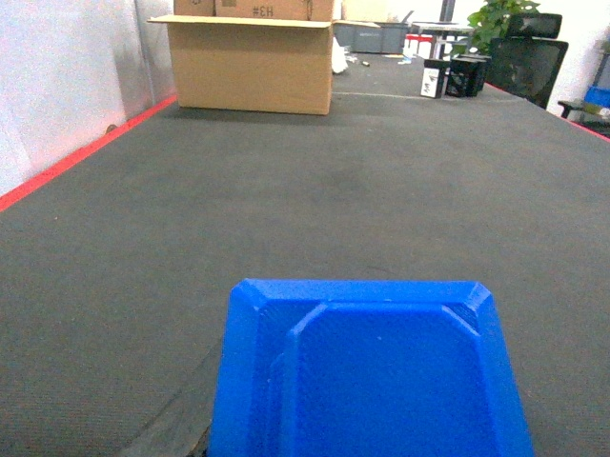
1. Report the depth value at pixel (530, 358). (in mm) Digits only.
371
2. Report the depth value at pixel (90, 233). (in mm) Digits only.
541
3. Report the depth value at pixel (130, 334). (in mm) Digits only.
381
